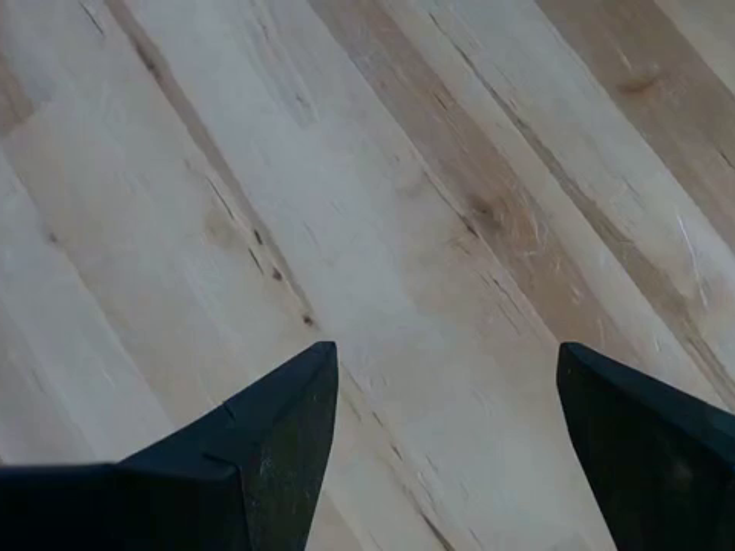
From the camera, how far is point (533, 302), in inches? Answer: 8.9 in
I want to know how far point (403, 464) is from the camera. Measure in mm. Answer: 232 mm
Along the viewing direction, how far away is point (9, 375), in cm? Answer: 27.0 cm
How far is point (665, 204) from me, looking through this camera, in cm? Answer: 21.7 cm
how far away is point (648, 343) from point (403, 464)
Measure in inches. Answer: 5.0 in
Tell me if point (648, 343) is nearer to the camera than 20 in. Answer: Yes
